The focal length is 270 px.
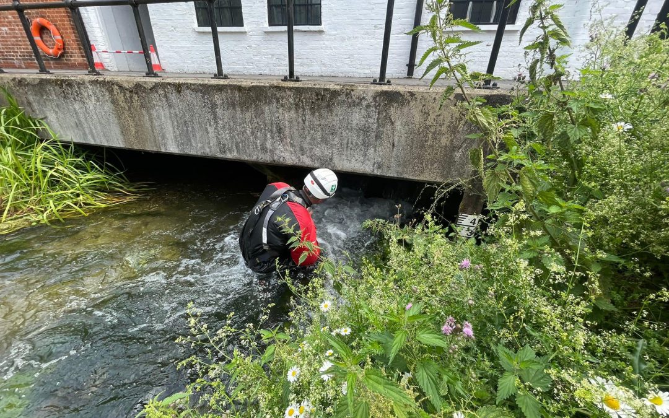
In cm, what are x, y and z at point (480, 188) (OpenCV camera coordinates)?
(172, -24, 322)

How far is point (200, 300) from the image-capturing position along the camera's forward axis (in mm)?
3143

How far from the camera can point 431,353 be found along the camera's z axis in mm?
1271

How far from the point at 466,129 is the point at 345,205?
274cm

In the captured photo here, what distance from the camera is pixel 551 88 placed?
6.60ft

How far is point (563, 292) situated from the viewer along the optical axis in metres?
1.24

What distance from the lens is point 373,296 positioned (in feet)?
5.11

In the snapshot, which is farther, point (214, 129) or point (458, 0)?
point (458, 0)

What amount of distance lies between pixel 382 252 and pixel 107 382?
3128 mm

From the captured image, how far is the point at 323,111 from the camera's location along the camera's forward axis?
332 centimetres

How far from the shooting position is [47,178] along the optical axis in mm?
4574

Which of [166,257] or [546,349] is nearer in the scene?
[546,349]

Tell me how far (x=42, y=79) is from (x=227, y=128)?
338 centimetres

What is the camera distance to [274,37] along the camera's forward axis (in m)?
6.10

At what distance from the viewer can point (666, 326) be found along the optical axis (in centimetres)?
120

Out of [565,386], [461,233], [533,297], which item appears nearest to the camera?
[565,386]

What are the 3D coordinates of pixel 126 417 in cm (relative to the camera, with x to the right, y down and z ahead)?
(-163, 163, 213)

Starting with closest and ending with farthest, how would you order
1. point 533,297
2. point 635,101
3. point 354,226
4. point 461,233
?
1. point 533,297
2. point 635,101
3. point 461,233
4. point 354,226

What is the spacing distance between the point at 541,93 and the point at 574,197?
814mm

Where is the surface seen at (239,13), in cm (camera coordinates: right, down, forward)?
(-218, -449, 626)

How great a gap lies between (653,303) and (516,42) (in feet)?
18.0

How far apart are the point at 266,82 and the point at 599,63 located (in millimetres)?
3307

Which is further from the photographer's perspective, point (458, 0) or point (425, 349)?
point (458, 0)
